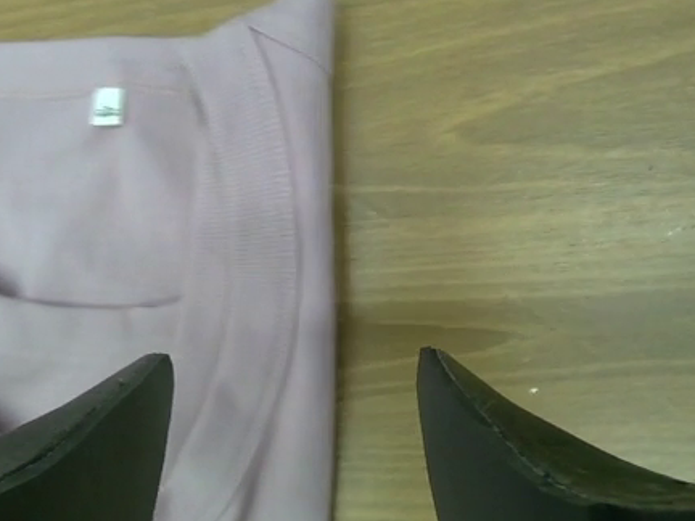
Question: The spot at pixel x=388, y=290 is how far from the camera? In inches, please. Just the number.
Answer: 9.0

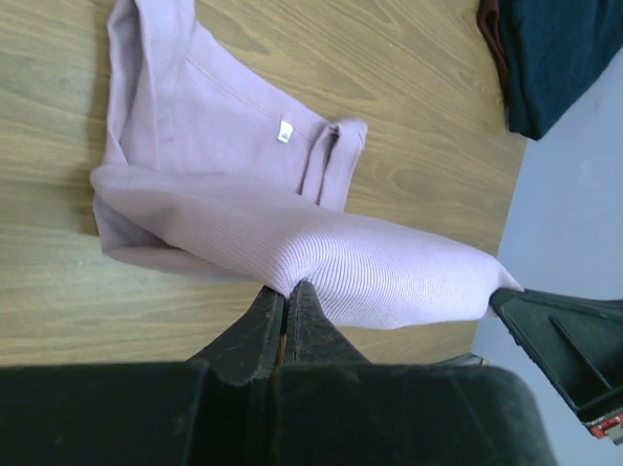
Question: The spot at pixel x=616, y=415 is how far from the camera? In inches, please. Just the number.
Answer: 8.7

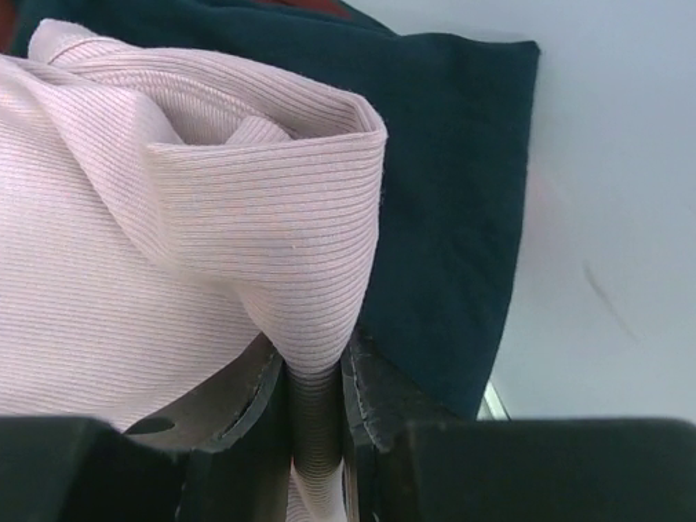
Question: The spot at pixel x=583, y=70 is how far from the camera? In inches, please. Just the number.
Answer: 8.0

